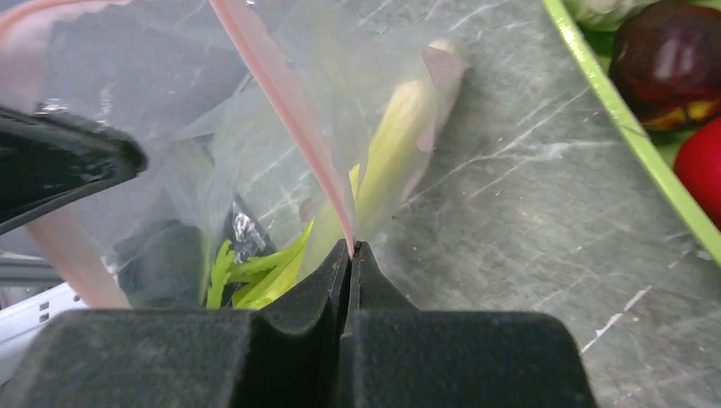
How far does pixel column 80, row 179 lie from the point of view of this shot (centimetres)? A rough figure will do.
Pixel column 80, row 179 is at a depth of 13 centimetres.

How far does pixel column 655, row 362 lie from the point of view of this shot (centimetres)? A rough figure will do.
Pixel column 655, row 362 is at a depth of 24 centimetres.

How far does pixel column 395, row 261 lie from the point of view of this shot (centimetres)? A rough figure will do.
Pixel column 395, row 261 is at a depth of 36 centimetres.

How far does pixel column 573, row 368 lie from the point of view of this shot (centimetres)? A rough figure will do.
Pixel column 573, row 368 is at a depth of 3 centimetres.

